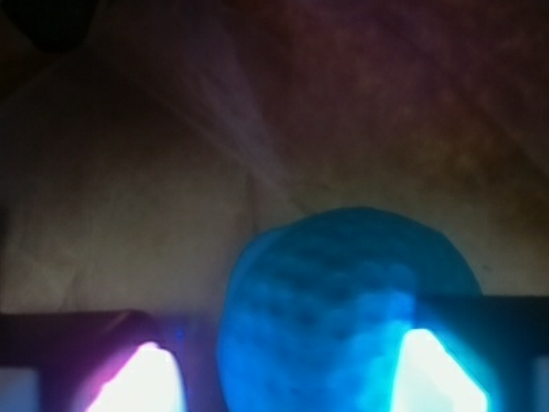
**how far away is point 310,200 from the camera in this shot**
8.3 cm or so.

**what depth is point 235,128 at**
About 8.2 cm from the camera.

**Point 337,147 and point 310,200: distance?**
1.1 cm

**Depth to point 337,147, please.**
About 8.2 cm.

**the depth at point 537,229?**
Estimated at 8.0 cm.

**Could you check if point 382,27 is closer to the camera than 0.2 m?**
yes

